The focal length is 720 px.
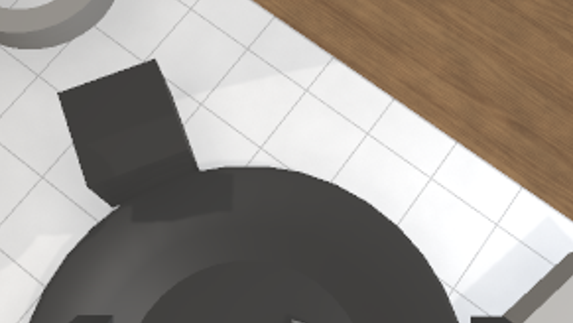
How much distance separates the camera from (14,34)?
0.414m

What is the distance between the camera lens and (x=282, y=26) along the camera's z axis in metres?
0.437

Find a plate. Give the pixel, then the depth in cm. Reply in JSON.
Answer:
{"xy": [229, 318], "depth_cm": 38.9}

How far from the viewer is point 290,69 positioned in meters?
0.430

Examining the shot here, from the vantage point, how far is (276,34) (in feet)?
1.430

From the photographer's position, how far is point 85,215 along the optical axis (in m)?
0.408

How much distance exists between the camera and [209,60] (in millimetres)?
432
